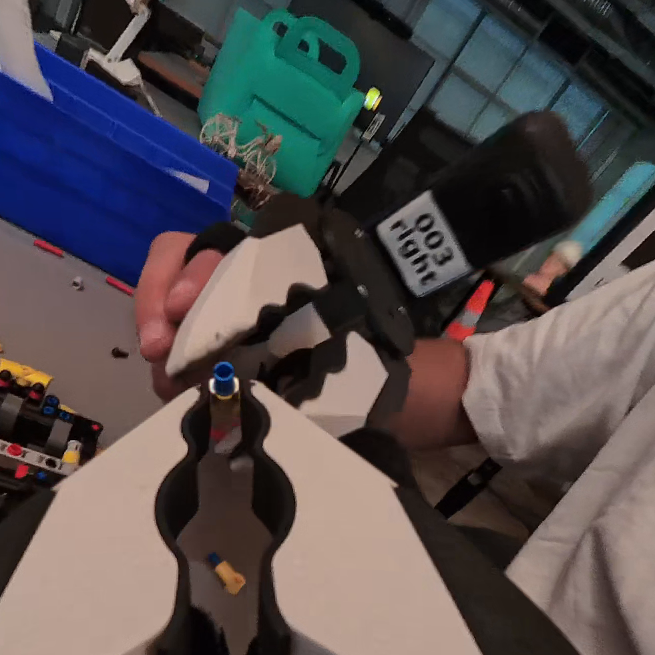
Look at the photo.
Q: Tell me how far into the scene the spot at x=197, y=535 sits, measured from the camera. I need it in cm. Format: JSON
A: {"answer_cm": 26.2}
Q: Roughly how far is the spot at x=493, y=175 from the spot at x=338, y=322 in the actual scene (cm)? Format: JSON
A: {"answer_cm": 7.8}
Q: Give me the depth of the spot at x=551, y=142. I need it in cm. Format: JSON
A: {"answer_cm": 22.4}
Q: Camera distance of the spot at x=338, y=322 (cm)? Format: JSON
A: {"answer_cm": 23.4}
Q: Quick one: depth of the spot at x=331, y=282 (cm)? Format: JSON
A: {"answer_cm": 23.1}
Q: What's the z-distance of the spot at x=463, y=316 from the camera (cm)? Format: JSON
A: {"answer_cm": 228.2}
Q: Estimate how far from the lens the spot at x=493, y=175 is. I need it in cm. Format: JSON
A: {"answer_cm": 23.5}
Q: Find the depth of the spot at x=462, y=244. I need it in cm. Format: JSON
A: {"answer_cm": 25.2}
